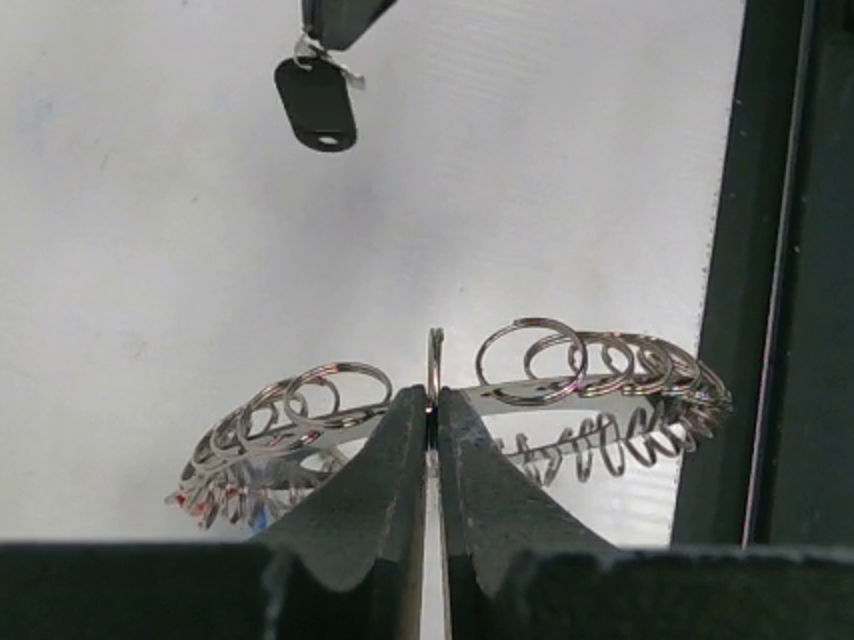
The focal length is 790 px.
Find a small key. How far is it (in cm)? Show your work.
Pixel: (309, 83)
Edges: (286, 110), (349, 99)
Size in pixels = √((349 - 286)² + (110 - 99)²) = 64 px
Physical size ≈ 2.0 cm
Depth = focal length × physical size / size in pixels = 790 × 2.0 / 64 = 24.7 cm
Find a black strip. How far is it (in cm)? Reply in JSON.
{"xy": [709, 505], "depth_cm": 31.9}
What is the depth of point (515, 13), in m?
0.370
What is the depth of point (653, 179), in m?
0.354
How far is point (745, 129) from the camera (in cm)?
36.8
